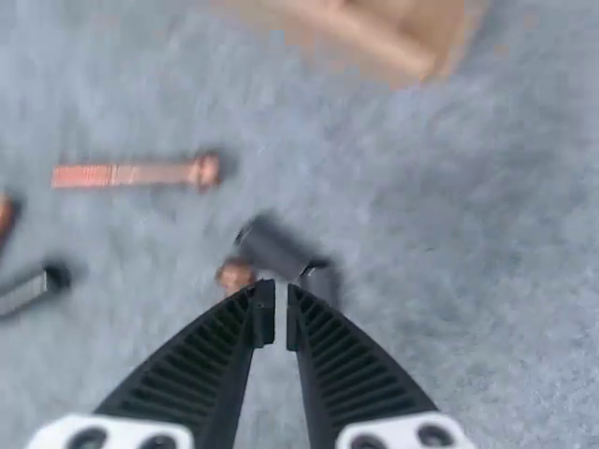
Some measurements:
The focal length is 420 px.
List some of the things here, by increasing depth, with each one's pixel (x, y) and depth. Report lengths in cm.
cardboard box: [402, 43], 13.9 cm
copper bolt: [203, 172], 19.2 cm
black metallic cylinder: [51, 280], 19.3 cm
black metallic cylinder: [261, 242], 20.0 cm
copper bolt: [235, 274], 20.3 cm
black metallic cylinder: [320, 280], 20.8 cm

